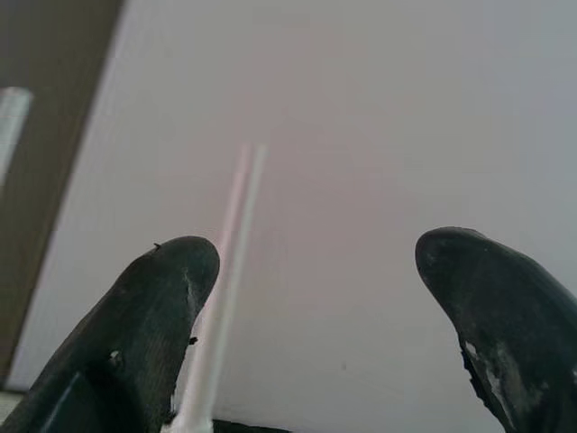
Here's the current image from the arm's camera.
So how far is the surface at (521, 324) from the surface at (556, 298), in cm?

0.7 cm

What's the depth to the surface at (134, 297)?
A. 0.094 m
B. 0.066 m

B

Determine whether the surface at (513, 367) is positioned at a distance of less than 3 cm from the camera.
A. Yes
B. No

B

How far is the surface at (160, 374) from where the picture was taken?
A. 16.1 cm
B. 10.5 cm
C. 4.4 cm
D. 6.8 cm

D

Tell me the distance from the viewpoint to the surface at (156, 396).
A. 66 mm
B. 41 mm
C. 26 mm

A

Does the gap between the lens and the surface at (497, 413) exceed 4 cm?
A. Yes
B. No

A

